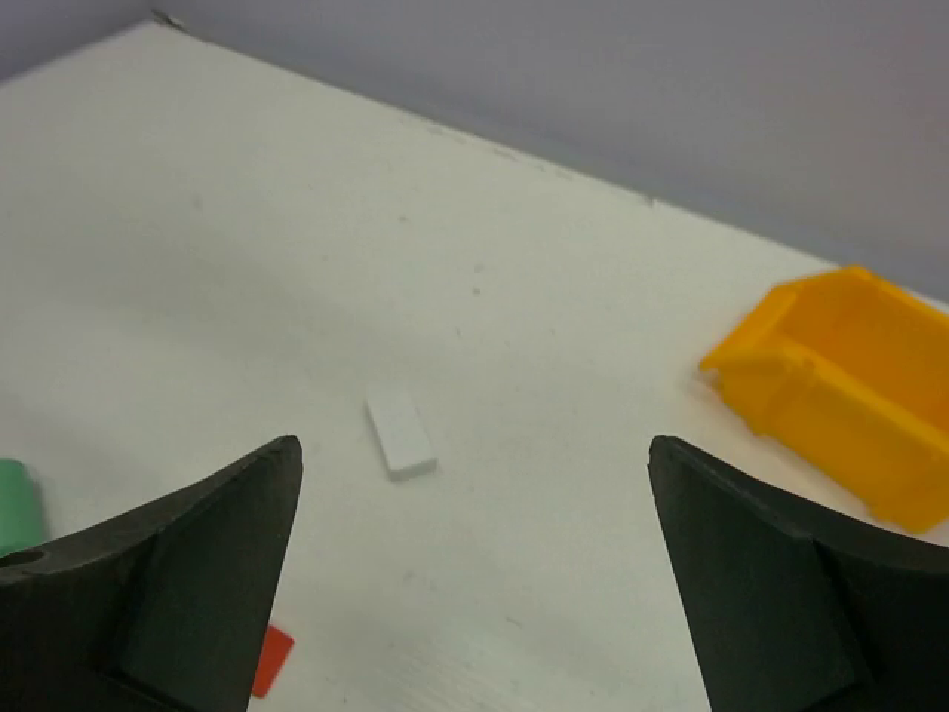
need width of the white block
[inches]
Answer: 1.1 inches
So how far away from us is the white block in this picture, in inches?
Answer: 14.5 inches
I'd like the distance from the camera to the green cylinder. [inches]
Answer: 12.6 inches
